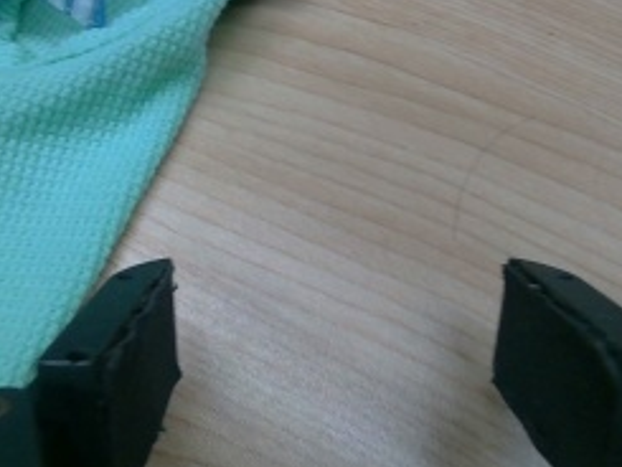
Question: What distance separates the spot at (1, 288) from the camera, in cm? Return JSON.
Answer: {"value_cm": 11.5}

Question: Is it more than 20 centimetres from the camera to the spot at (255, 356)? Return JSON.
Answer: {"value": false}

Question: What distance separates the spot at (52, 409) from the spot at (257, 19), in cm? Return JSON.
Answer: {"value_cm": 12.2}

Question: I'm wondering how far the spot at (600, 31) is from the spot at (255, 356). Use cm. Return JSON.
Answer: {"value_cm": 12.8}

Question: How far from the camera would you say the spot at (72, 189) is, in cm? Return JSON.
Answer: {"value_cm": 12.6}

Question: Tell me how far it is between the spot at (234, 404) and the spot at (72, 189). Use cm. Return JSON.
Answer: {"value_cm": 6.3}

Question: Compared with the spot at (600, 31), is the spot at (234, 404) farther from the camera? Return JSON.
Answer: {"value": false}

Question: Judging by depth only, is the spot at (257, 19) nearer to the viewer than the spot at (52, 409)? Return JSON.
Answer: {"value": false}

